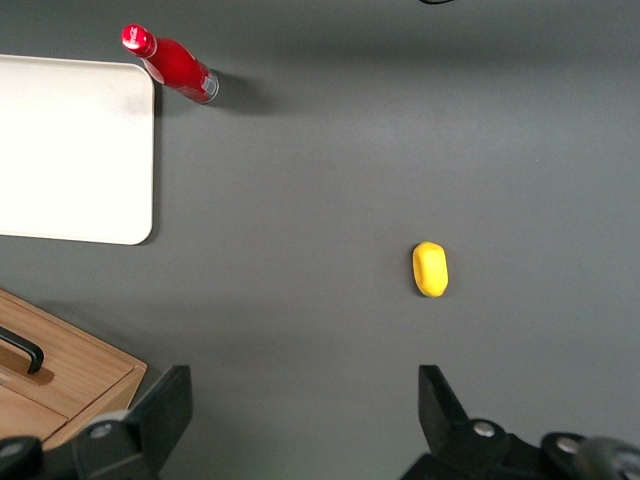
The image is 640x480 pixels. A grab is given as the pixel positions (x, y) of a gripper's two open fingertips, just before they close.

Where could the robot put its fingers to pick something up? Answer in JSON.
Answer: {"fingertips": [[142, 72], [169, 35]]}

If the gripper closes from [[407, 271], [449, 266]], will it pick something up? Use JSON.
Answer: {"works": true}

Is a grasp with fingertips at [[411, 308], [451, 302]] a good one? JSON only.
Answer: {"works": false, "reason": "misses"}

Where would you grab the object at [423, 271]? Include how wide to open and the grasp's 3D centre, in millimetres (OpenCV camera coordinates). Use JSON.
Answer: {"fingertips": [[406, 270], [449, 265]], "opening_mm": 64, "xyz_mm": [155, 41, 575]}

